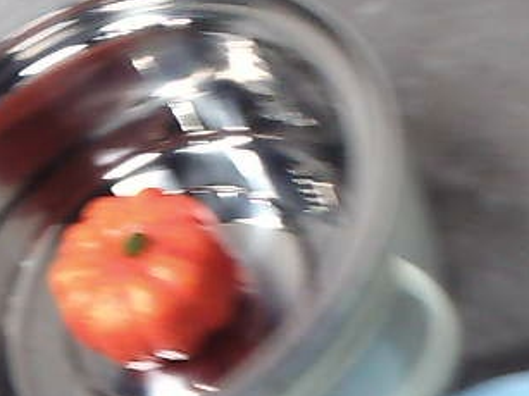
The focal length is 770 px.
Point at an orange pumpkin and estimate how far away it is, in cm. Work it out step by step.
Pixel: (142, 276)
Opposite edges: (52, 292), (234, 261)
Size in pixels = √((234 - 52)² + (292 - 261)²) = 185 px
True size ≈ 7.9 cm
Distance = focal length · true size / size in pixels = 770 · 7.9 / 185 = 32.9 cm
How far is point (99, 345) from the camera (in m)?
0.329
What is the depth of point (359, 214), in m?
0.271
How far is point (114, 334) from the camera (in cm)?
32.3
